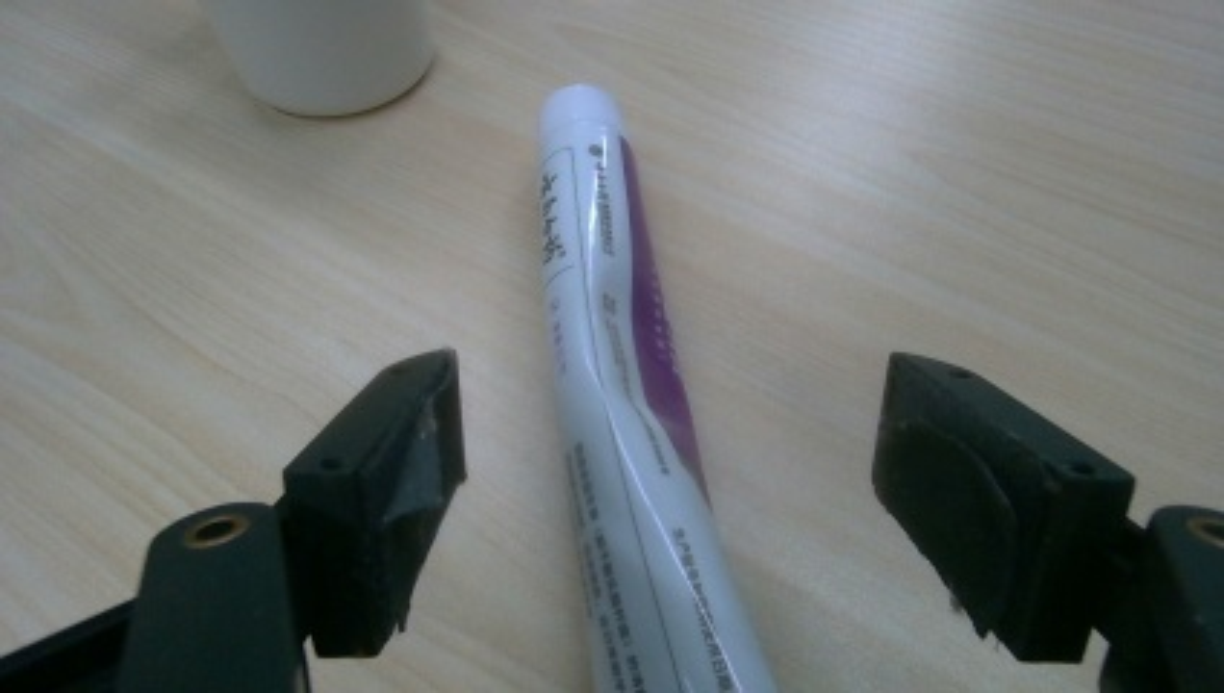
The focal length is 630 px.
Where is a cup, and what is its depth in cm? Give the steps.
Position in the image: (330, 56)
Edge pixels: (232, 57), (431, 57)
Apparent size = 431 - 232 = 199 px
Real size ≈ 6.4 cm
Depth = focal length · real size / apparent size = 630 · 6.4 / 199 = 20.3 cm
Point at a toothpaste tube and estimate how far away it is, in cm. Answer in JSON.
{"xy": [674, 642], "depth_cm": 9.9}
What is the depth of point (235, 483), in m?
0.14
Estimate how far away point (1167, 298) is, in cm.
18.1
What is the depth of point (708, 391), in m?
0.16
